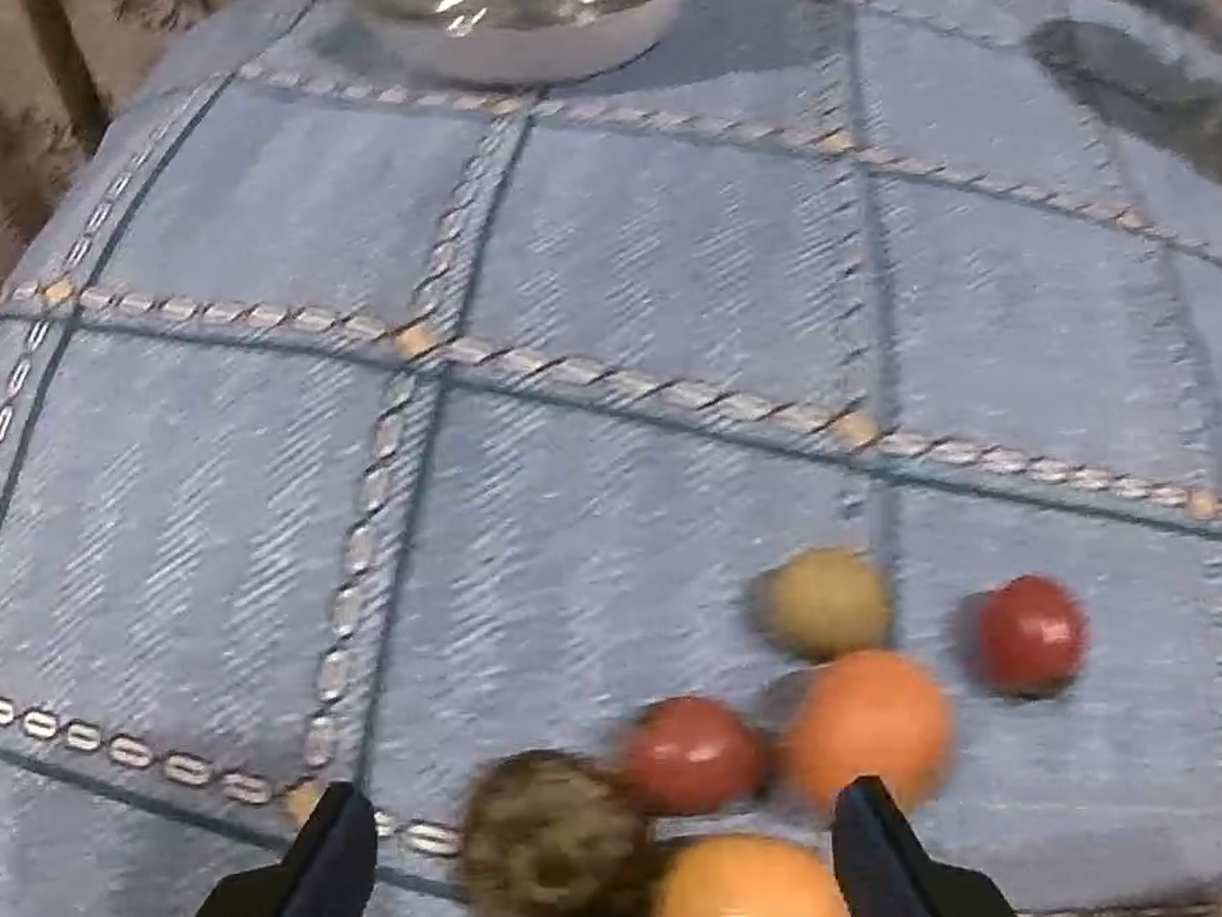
[request] Which of the small red fruit at (694, 754) or the yellow-green fruit at (825, 601) survives longer if the picture is cropped downward from its top?
[reply] The small red fruit
[request] A caption banner slides in from one edge of the photo. From which edge, top or bottom, must it come to cover the yellow-green fruit at (825, 601) before the small red fruit at (694, 754)?
[reply] Top
[request] If the camera pans right, will the yellow-green fruit at (825, 601) drift toward the middle of the frame?
[reply] Yes
